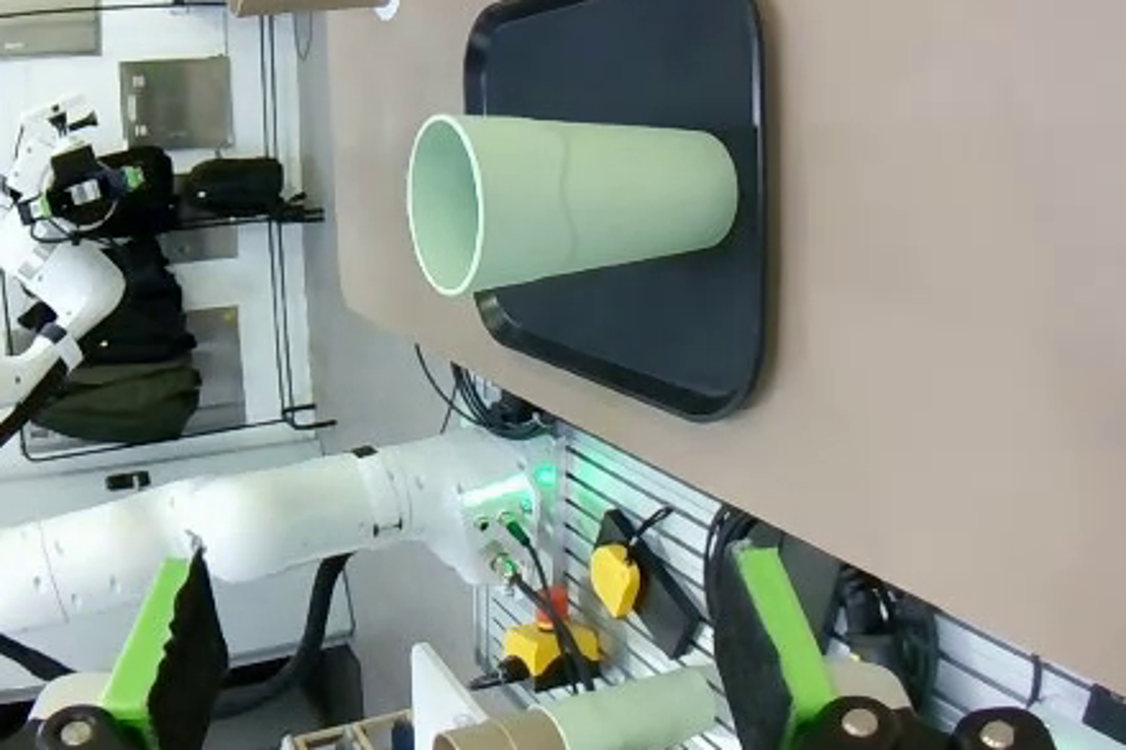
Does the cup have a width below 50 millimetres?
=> nope
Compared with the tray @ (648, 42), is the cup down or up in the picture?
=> down
